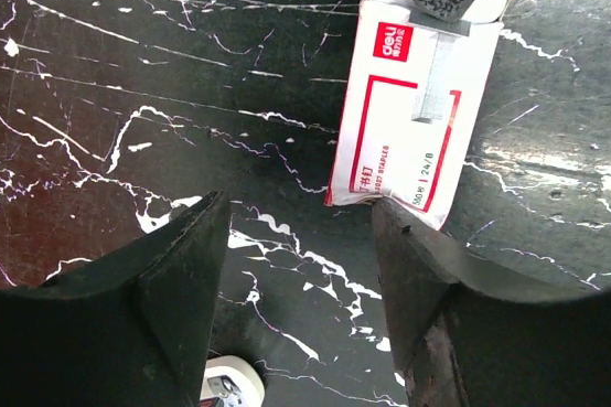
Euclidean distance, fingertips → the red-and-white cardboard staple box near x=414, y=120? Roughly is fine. 5 cm.
